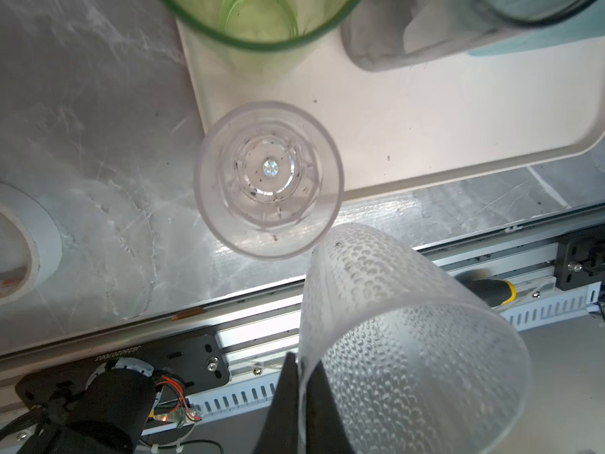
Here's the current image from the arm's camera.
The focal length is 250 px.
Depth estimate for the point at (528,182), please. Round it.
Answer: 27 centimeters
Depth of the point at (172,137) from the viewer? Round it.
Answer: 21 centimeters
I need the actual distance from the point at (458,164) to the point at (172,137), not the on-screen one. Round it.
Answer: 27 centimeters
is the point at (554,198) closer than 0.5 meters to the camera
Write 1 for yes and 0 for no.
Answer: 1
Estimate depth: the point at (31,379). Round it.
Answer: 25 centimeters
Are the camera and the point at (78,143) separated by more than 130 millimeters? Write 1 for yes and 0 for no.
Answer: 1
